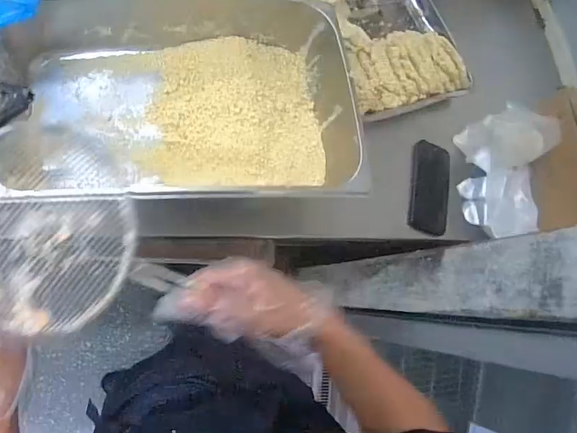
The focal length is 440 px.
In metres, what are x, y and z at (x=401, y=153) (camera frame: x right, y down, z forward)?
(0.221, -0.117, 0.806)

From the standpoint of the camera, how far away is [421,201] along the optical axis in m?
0.79

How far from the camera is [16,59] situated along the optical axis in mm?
541

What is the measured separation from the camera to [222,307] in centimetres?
38.6

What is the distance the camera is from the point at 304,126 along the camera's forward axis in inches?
27.21

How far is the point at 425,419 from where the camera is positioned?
1.213 feet

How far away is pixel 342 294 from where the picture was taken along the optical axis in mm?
1139

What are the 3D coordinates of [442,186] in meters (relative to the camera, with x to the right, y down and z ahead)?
(0.300, -0.060, 0.795)

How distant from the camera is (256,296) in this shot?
1.255 feet

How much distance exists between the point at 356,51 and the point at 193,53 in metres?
0.29

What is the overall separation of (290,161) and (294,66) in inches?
7.32

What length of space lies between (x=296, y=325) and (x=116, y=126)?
17.15 inches

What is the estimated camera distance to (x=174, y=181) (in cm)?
64.4

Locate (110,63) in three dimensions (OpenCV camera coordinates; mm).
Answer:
(-272, -258, 642)

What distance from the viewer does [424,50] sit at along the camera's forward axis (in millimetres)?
783
